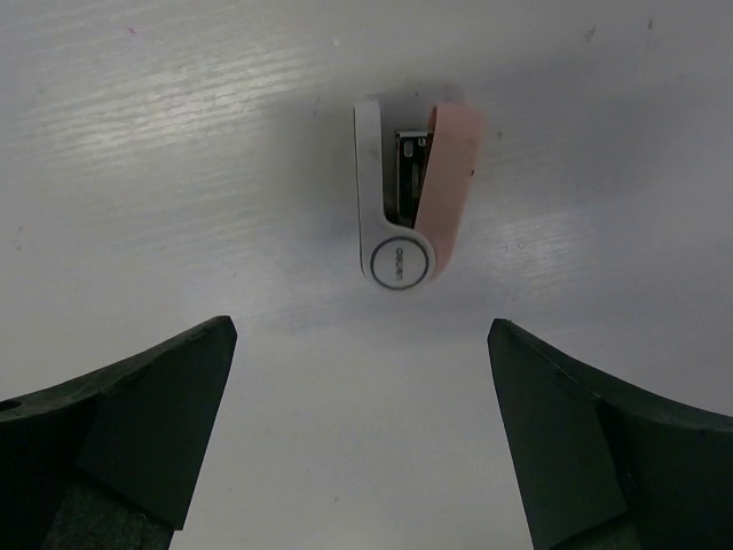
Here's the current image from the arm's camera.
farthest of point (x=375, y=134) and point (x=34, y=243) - point (x=34, y=243)
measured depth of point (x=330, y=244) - 18.0 centimeters
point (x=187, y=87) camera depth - 15.4 centimeters
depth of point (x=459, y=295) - 19.1 centimeters
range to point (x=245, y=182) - 16.9 centimeters
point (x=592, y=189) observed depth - 17.1 centimeters
